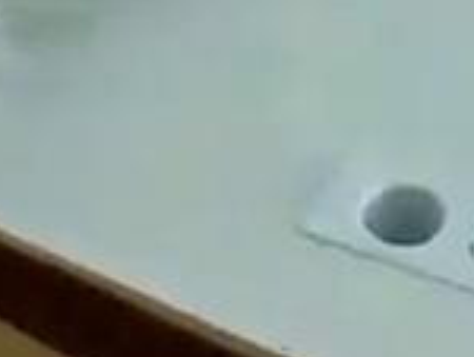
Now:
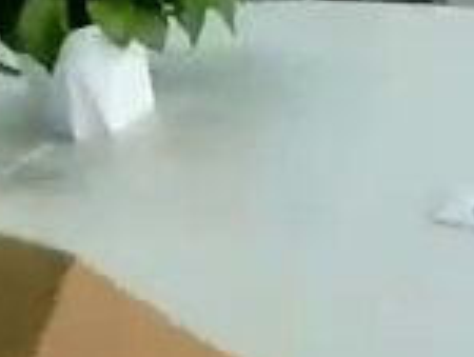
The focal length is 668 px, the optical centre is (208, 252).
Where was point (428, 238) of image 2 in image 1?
[288, 265]
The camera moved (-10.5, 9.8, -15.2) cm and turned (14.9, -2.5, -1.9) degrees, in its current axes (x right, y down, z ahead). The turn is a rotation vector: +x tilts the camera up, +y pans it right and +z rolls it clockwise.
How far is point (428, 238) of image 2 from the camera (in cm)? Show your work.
In image 1: (288, 265)
Lens distortion: too large to triangulate
Depth ≈ 45.4 cm
